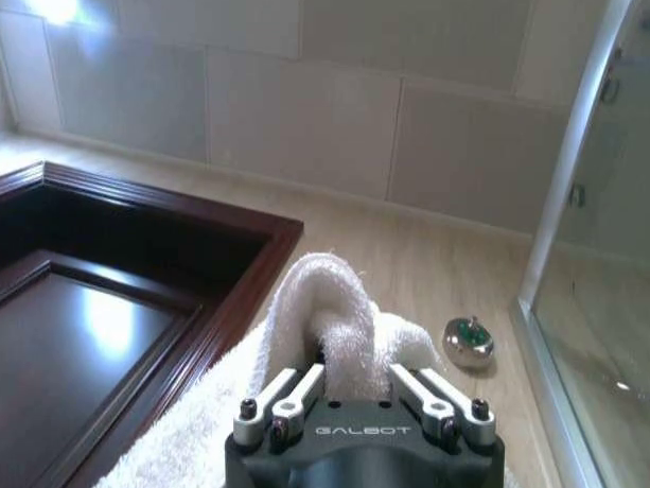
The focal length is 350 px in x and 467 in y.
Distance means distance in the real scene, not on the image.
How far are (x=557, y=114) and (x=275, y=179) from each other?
821mm

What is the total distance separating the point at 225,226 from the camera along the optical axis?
894 mm

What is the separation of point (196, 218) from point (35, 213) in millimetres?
493

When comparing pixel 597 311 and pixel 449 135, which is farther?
pixel 449 135

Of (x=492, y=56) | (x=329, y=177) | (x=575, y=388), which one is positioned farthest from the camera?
(x=329, y=177)

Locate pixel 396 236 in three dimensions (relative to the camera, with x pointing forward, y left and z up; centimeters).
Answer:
(95.4, -19.8, 1.7)

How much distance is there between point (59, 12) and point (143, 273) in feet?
2.619

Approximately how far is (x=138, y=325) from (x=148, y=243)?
235 millimetres

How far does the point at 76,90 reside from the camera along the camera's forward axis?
1.253 metres

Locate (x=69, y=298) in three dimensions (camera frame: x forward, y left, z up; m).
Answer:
(0.826, 0.605, -0.097)

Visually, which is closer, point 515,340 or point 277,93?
point 515,340

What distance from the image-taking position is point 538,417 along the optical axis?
525 millimetres

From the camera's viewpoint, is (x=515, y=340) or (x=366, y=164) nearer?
(x=515, y=340)

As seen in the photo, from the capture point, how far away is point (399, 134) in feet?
3.281

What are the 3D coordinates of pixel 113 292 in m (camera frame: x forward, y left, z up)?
(0.857, 0.519, -0.089)

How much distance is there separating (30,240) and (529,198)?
1.402 meters

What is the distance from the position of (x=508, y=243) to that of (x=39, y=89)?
65.55 inches

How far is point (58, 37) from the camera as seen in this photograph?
1.207m

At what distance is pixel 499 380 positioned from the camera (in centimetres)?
57.8

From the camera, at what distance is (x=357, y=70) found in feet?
3.213

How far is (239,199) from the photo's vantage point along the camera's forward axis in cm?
105.6

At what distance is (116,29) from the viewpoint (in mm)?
1140

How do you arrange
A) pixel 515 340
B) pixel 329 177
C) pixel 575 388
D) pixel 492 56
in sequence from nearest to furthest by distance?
1. pixel 575 388
2. pixel 515 340
3. pixel 492 56
4. pixel 329 177
